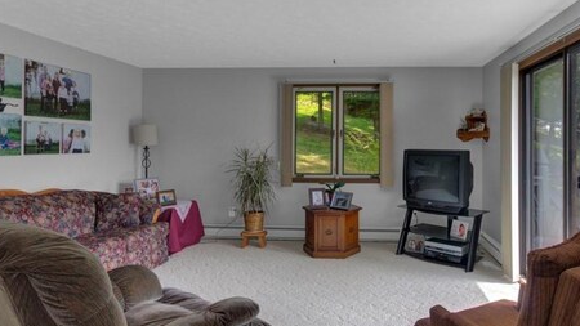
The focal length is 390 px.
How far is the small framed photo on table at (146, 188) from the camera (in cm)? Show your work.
Endpoints: (134, 188), (159, 188)
Real size ~ 30.8 cm
Apparent size = 159 - 134 = 25 px
Distance from the camera = focal length * real size / apparent size = 390 * 30.8 / 25 = 480.5 cm
